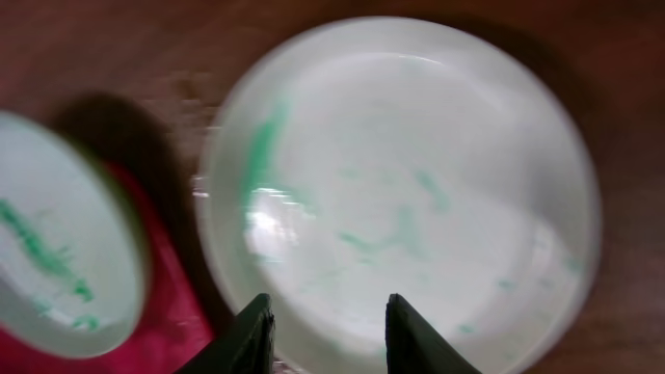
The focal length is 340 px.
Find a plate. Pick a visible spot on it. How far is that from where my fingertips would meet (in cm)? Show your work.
Where the fingertips would meet: pixel (328, 309), depth ≈ 9.5 cm
Plate: pixel (398, 181), depth ≈ 17.0 cm
Ahead = object depth - fingertip depth = 17.0 - 9.5 = 7.5 cm
Right of the fingertips ≈ 3.5 cm
Down from the fingertips ≈ -3.7 cm
Total distance = sqrt(ahead^2 + right^2 + down^2) = sqrt(7.5^2 + 3.5^2 + (-3.7)^2) = 9.1 cm
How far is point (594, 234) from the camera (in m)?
0.149
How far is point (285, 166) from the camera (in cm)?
18.7
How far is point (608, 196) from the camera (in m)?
0.144
